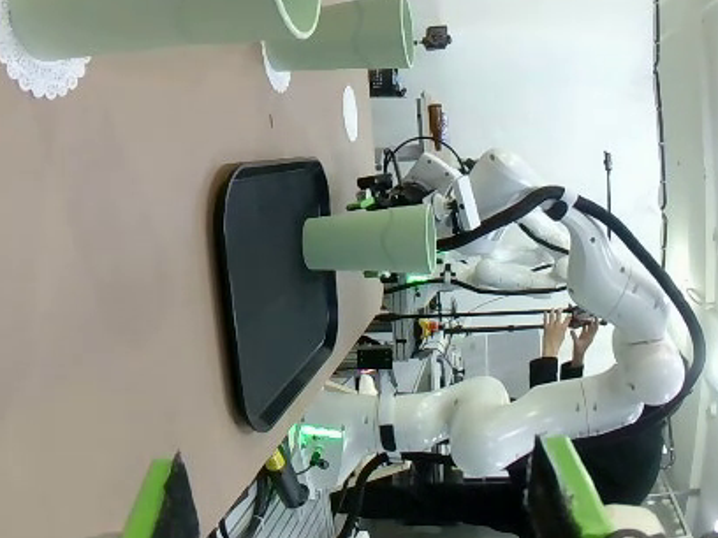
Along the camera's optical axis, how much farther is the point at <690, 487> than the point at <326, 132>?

Roughly 316cm.

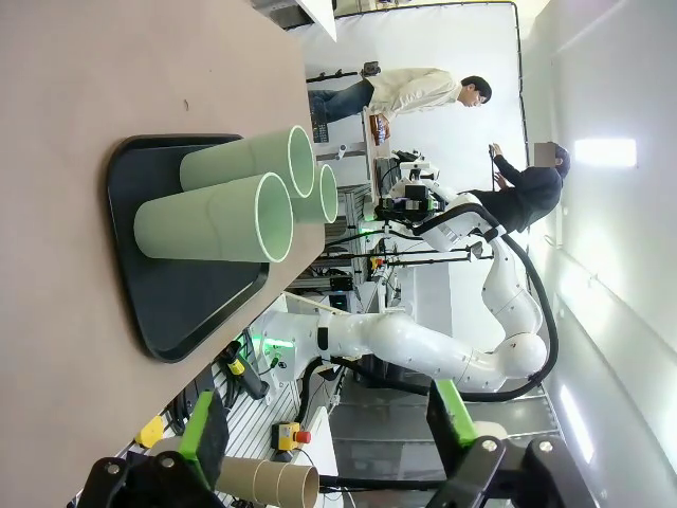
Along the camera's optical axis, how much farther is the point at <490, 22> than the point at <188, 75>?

Roughly 232cm.

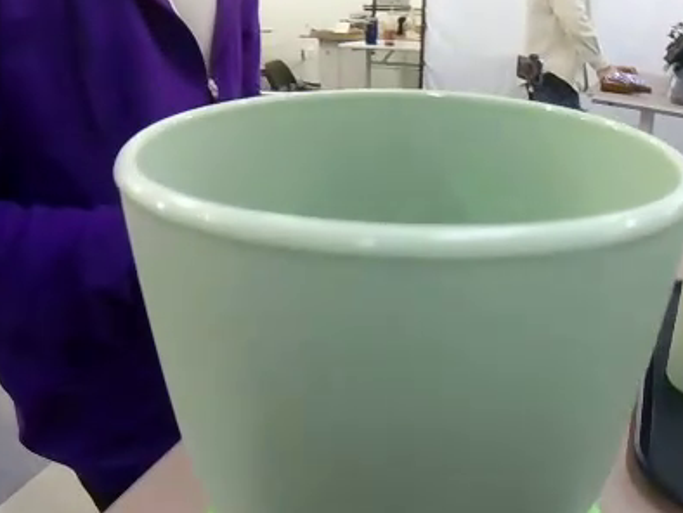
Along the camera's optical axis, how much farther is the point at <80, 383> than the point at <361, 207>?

Roughly 41cm.

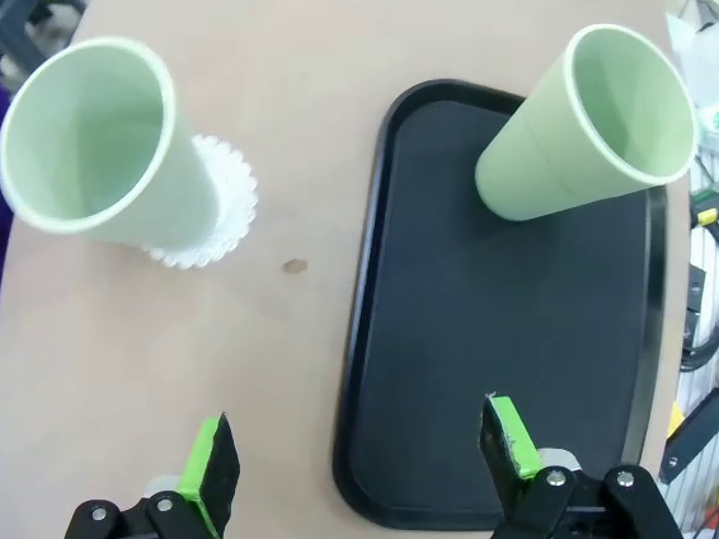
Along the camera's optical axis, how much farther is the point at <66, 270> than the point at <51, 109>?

Roughly 12cm.

